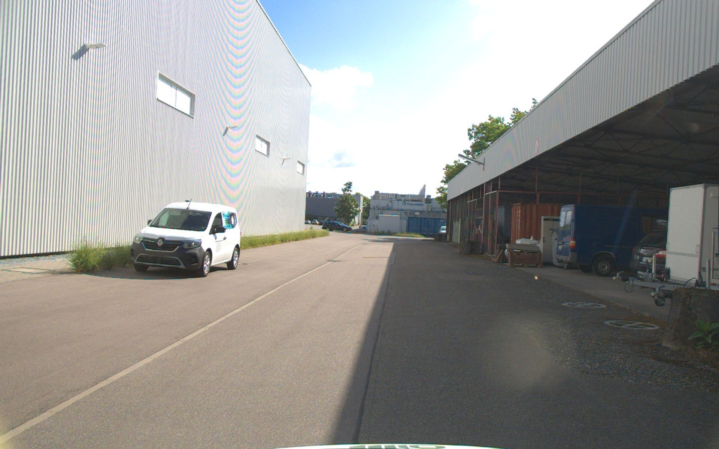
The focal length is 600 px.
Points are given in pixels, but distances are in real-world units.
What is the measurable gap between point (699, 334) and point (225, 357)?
5.69 meters

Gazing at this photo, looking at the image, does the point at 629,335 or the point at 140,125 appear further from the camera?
the point at 140,125

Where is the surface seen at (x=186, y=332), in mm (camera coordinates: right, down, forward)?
(-2510, 1496, 8482)

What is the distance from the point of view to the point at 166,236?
47.9 feet

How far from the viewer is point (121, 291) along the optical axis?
1175 cm

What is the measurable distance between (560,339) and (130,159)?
17350mm

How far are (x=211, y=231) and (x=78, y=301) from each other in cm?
550

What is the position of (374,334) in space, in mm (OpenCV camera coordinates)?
(126, 1507, 8387)

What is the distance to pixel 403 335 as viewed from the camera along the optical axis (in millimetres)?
8404

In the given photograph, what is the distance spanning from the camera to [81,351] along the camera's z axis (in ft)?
23.2

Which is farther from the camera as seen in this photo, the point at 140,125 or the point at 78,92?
the point at 140,125

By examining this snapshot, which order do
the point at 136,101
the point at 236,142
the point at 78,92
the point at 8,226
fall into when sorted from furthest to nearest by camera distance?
the point at 236,142, the point at 136,101, the point at 78,92, the point at 8,226

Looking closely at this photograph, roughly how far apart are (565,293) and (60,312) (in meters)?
10.6

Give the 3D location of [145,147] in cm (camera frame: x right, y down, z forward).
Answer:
(-819, -262, 2255)

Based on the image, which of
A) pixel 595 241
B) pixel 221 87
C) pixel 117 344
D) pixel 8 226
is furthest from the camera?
pixel 221 87

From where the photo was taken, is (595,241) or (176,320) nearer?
(176,320)

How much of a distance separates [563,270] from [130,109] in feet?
53.5

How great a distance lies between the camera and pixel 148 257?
1460cm

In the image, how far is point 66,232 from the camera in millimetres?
17484

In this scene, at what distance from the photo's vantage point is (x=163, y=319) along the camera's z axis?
9.40 m

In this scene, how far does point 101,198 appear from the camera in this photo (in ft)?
63.9

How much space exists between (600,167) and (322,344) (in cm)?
3091

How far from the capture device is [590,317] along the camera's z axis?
10.5 meters
